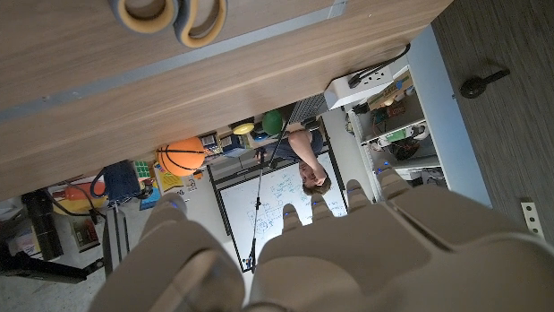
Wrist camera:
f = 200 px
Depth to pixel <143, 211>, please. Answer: Close to 1717 mm.
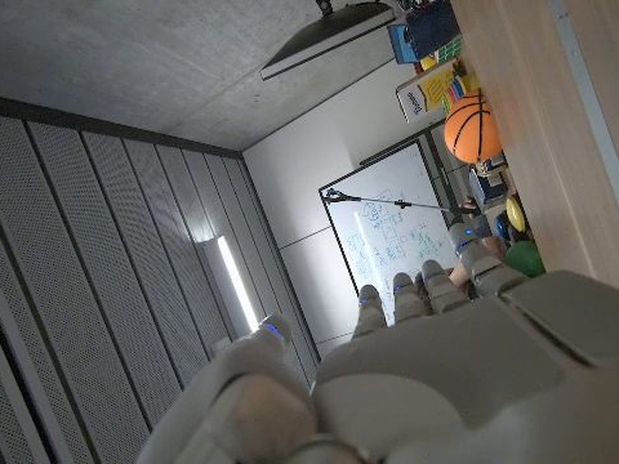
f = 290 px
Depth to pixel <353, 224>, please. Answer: Close to 2136 mm.
